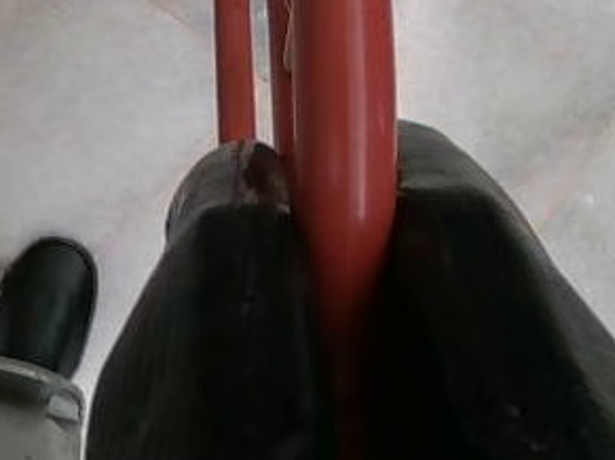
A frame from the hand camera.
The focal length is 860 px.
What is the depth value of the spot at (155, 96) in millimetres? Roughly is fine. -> roughly 647 millimetres
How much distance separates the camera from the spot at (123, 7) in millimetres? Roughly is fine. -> roughly 633 millimetres
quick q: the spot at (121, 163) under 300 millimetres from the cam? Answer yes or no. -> no
